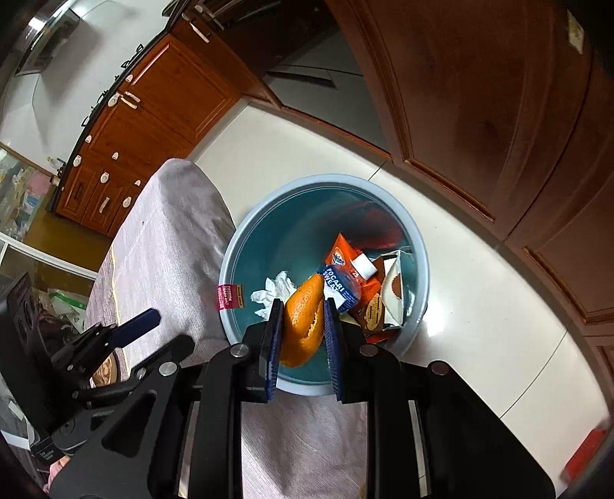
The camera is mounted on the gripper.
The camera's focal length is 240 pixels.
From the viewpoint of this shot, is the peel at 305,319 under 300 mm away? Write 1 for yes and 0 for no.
1
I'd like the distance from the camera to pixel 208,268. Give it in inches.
11.7
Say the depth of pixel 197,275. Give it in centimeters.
27.1
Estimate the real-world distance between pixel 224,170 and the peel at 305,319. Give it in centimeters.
120.3
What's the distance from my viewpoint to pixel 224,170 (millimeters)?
1150
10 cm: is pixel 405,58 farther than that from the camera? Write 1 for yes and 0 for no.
1
